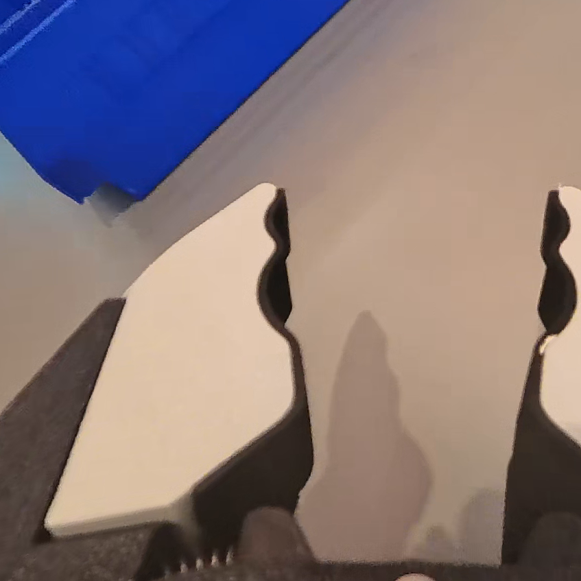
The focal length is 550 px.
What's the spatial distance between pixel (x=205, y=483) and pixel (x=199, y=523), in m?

About 0.004 meters.

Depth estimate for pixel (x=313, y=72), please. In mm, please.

About 317 millimeters.

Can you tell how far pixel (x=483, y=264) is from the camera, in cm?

About 20.8 centimeters.

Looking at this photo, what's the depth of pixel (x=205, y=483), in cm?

About 7.0 centimeters.

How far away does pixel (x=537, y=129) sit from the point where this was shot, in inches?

About 8.6 inches.

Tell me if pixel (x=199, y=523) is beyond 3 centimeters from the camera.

Yes.

